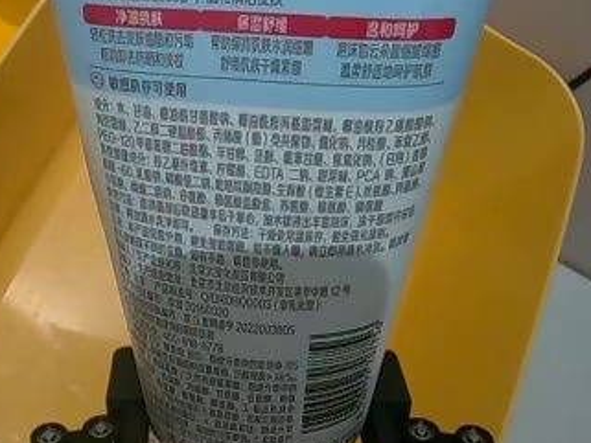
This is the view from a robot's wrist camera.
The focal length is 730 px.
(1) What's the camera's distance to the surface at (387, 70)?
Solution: 91 millimeters, roughly.
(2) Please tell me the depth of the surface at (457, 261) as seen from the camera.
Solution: It's roughly 338 millimeters from the lens.
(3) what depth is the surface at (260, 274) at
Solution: I'd estimate 114 millimeters.
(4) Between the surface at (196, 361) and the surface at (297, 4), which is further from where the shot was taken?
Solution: The surface at (196, 361), it's more distant.
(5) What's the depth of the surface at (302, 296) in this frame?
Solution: The surface at (302, 296) sits about 118 millimeters away.
